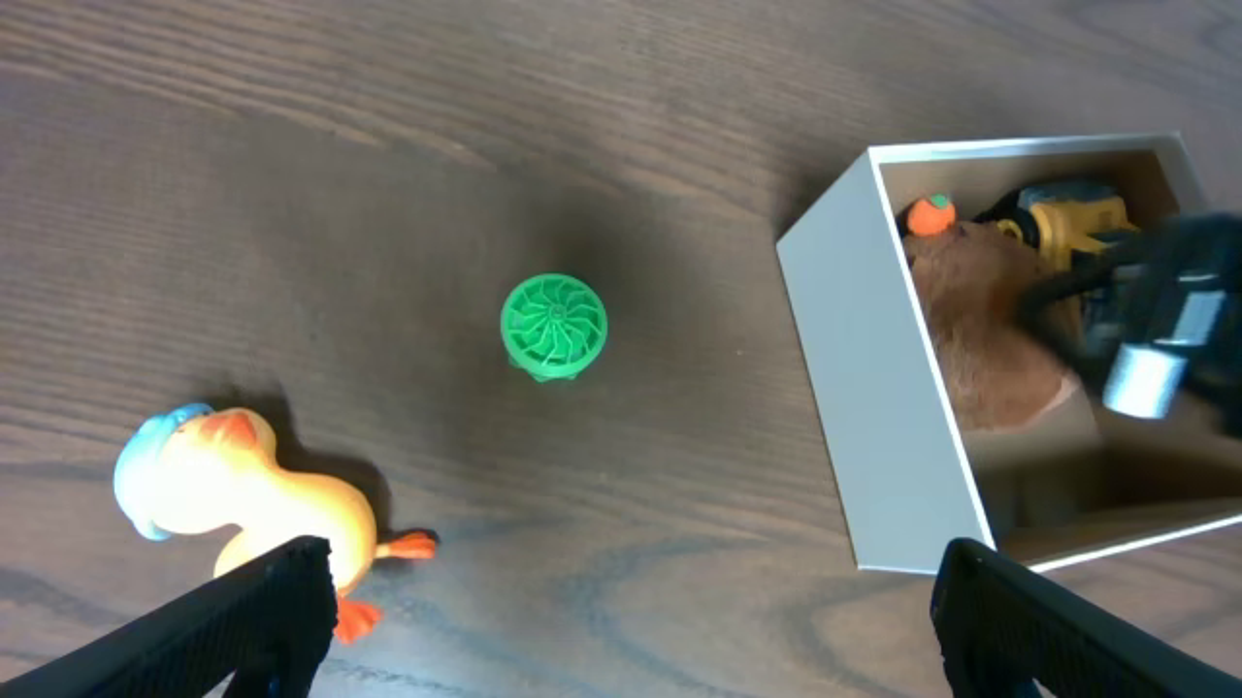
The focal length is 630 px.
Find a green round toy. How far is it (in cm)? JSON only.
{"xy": [554, 320], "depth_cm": 30.0}
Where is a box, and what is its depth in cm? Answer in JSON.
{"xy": [1079, 487], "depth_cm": 36.7}
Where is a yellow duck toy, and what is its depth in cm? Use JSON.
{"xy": [200, 477], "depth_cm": 24.1}
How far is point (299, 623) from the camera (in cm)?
8.8
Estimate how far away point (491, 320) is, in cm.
32.7
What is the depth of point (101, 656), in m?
0.061
